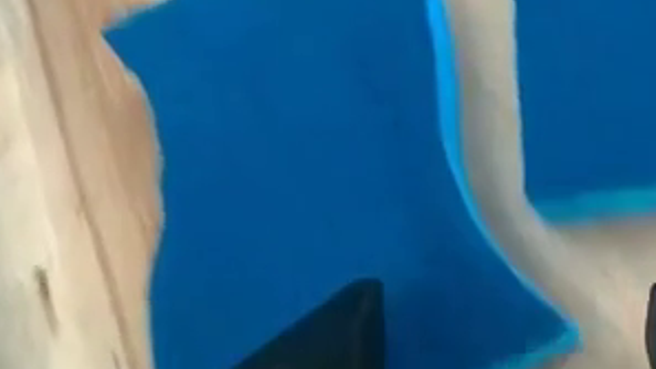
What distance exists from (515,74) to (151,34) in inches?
3.14

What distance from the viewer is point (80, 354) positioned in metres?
0.168

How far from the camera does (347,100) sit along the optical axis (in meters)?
0.139

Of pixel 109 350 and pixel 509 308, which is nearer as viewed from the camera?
pixel 509 308

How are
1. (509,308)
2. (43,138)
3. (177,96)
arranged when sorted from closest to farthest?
(509,308)
(177,96)
(43,138)

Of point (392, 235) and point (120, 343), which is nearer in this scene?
point (392, 235)

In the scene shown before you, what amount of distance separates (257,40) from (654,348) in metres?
0.098

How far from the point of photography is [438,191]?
0.125 metres

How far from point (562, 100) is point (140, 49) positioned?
3.68 inches

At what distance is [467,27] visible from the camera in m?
0.145

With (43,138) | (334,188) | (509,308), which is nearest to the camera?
(509,308)

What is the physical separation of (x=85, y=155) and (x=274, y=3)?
0.218ft

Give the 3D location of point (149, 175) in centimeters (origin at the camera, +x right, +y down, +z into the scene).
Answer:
(-4.0, -0.2, 17.5)

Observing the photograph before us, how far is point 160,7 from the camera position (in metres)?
0.165

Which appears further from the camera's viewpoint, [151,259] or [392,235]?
[151,259]

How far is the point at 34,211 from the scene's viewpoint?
7.46 inches

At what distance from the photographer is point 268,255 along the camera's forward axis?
13.8cm

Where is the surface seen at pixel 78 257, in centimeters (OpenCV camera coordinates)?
(-5.6, 1.7, 17.7)

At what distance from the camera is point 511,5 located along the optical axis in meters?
0.141

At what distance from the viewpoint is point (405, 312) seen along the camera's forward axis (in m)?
0.122

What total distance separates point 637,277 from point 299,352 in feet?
0.208

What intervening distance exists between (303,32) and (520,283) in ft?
0.224

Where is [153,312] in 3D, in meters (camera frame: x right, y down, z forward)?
(-0.033, 0.025, 0.147)
